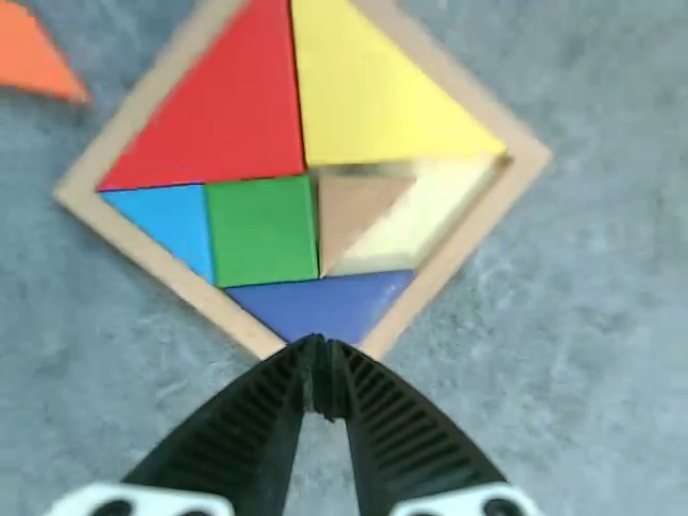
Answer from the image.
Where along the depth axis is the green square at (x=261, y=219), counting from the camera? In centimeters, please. 16.1 centimeters.
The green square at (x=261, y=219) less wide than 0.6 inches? No.
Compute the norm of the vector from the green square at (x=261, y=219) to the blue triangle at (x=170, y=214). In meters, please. 0.030 meters.
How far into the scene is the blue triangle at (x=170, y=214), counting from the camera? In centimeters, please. 16.0 centimeters.
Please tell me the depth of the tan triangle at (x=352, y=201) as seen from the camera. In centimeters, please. 16.4 centimeters.
